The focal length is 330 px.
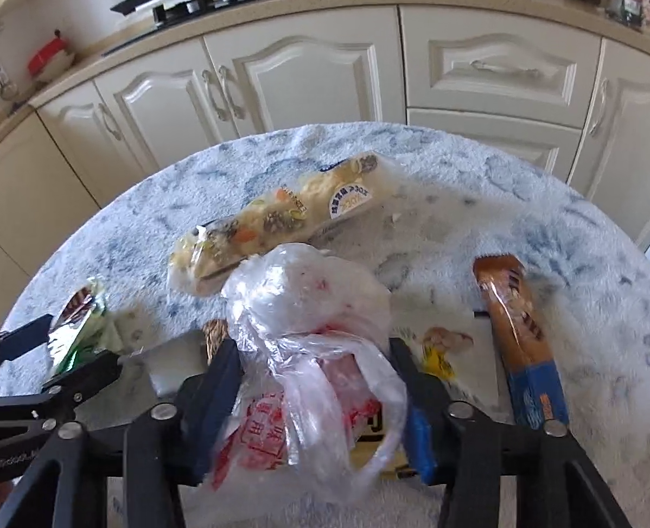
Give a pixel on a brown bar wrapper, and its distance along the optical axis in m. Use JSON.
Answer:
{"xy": [516, 328], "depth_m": 0.131}

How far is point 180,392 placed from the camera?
8.4cm

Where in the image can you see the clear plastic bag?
[310, 336]

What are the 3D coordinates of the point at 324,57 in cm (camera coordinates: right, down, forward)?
(0.4, -38.8, 54.7)

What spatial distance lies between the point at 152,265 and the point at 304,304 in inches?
6.12

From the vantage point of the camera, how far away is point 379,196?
0.173 metres

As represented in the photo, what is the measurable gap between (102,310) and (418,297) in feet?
0.610

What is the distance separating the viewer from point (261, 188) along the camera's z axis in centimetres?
23.9

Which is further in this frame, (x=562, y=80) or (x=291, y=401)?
(x=562, y=80)

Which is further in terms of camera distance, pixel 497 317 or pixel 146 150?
pixel 146 150

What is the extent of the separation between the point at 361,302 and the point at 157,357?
10.6 cm

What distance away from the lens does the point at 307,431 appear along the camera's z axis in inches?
3.47

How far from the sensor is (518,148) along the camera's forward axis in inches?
23.53

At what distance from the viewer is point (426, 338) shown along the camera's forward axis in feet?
0.493

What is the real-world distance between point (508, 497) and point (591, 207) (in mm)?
193

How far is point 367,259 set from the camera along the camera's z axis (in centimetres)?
18.4

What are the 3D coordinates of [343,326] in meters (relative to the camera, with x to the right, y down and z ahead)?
(0.006, 0.021, 0.109)

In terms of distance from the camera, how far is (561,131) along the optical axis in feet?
1.729

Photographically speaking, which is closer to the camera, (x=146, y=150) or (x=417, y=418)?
(x=417, y=418)
